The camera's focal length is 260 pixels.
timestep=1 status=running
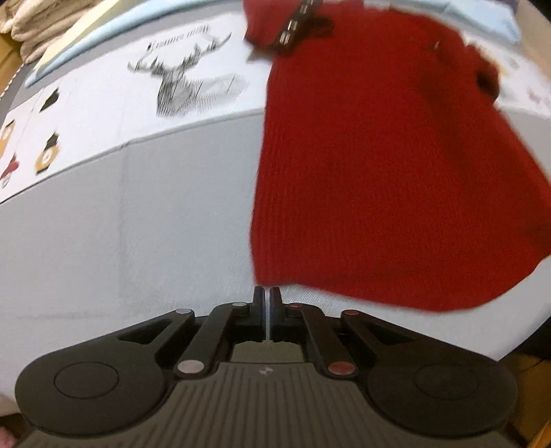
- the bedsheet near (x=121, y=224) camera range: 24.1 centimeters
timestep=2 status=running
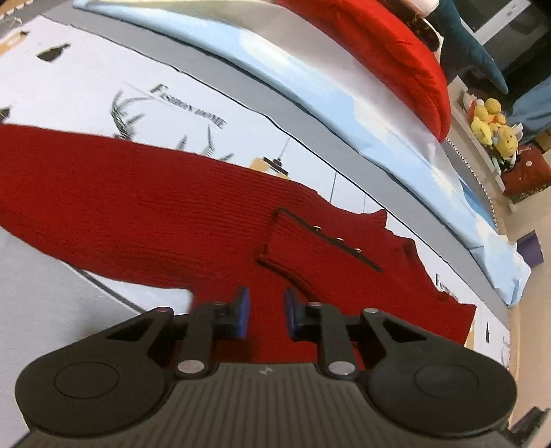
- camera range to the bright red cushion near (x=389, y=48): 40.6 centimeters
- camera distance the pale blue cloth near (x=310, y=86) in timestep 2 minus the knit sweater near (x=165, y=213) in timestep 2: 21.9 centimeters
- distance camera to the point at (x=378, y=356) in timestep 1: 6.3 centimeters
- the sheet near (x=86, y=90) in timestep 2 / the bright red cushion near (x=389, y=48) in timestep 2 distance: 57.2 centimeters
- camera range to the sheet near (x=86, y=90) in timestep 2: 24.7 centimeters
